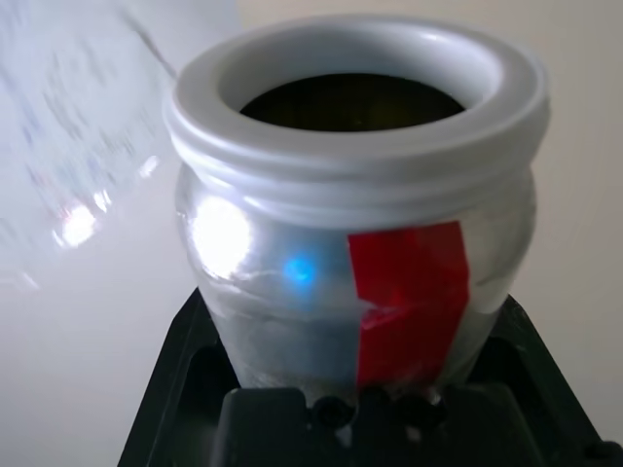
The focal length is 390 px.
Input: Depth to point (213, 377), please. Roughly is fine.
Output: Approx. 85 millimeters
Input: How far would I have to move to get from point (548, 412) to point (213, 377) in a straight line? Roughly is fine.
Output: Approx. 66 millimeters
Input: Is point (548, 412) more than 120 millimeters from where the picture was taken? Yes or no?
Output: No
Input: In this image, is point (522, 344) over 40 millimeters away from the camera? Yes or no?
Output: Yes
